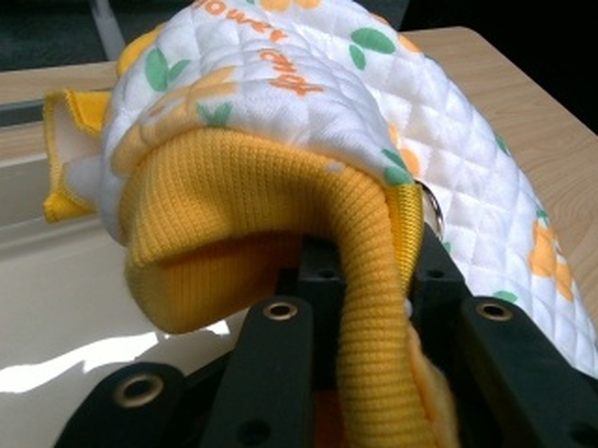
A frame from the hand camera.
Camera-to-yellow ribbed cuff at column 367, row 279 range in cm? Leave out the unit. 7.4
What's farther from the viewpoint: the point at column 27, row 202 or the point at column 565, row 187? point at column 565, row 187
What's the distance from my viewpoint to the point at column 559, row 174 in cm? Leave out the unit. 41.8
